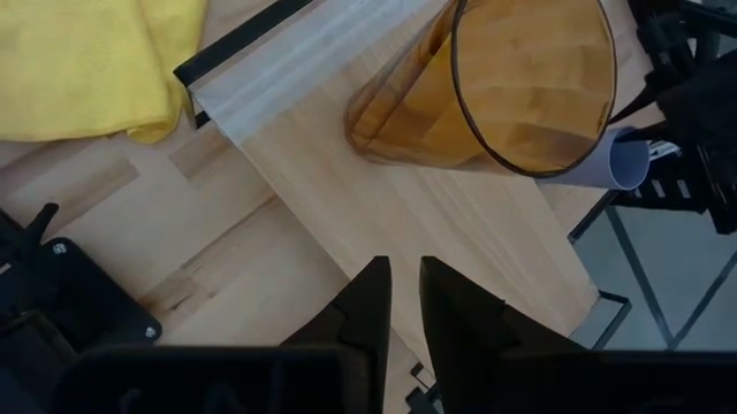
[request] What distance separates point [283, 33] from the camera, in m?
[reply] Approx. 0.26 meters
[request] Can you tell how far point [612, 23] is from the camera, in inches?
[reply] Approx. 24 inches
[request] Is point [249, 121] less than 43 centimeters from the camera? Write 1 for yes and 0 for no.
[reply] 1
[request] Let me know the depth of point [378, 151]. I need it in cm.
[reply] Approx. 24 centimeters
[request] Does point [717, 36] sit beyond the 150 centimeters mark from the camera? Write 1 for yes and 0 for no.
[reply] 0
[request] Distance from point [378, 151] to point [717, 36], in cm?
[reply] Approx. 77 centimeters
